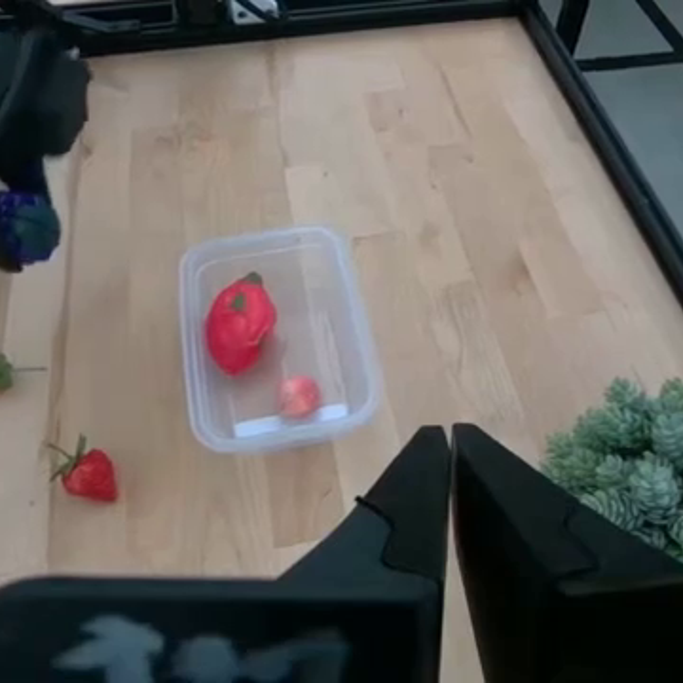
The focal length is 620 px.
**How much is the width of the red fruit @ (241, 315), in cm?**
It's about 5.2 cm across.

